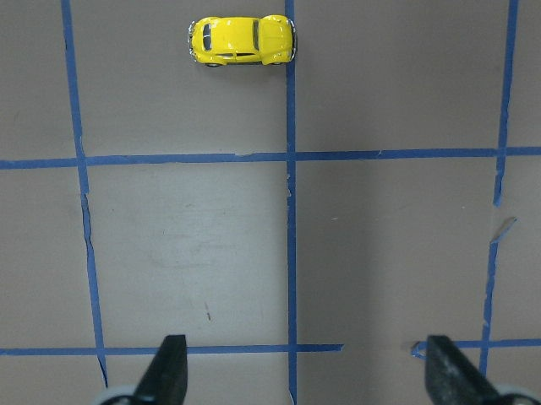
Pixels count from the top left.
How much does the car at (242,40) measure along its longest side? It comes to about 11.3 cm.
